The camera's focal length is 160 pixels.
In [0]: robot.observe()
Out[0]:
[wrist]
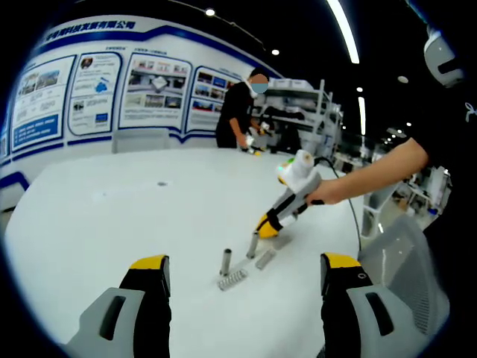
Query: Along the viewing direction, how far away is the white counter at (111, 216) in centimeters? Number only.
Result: 28.0
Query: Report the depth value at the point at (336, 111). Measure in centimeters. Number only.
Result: 265.3
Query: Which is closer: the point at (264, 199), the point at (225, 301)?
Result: point at (225, 301)
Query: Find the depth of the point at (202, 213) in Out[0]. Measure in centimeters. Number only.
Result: 39.6
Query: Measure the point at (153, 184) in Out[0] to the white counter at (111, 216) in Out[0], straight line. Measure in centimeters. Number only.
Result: 22.8
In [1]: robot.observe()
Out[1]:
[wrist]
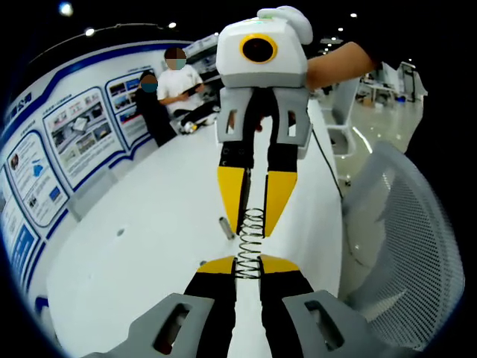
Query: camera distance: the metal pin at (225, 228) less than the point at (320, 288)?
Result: no
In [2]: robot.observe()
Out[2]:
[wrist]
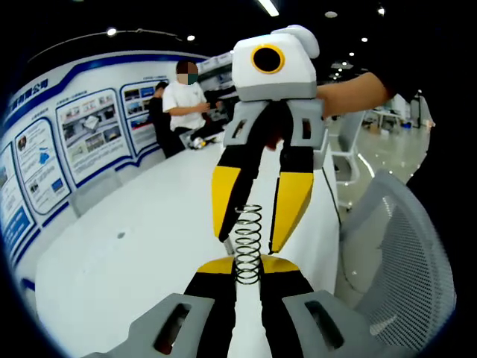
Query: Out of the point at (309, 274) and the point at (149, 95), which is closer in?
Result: point at (309, 274)
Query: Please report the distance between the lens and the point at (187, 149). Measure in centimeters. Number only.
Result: 133.0
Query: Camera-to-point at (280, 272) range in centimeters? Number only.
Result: 7.9
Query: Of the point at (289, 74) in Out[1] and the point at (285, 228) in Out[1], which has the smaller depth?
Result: point at (289, 74) in Out[1]
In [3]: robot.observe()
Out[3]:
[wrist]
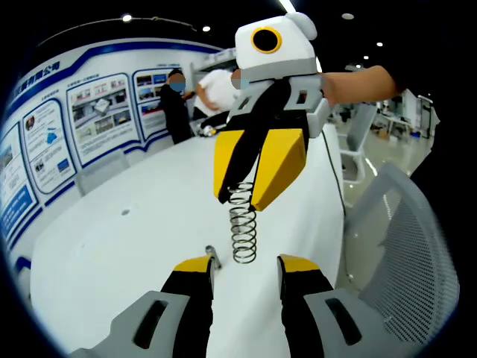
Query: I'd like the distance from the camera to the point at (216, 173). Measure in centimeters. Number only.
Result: 9.2
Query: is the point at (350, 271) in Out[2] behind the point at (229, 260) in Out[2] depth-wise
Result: yes
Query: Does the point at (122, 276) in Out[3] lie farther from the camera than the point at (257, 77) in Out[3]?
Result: yes
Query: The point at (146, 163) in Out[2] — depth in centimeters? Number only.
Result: 209.0
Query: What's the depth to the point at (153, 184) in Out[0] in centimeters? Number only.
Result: 49.4
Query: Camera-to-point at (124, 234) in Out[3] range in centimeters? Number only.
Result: 33.3
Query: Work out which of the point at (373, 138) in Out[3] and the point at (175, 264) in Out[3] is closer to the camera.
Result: point at (175, 264) in Out[3]
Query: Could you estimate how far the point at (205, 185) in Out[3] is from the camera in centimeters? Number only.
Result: 52.8
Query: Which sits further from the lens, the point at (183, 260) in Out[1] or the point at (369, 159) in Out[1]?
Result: point at (183, 260) in Out[1]
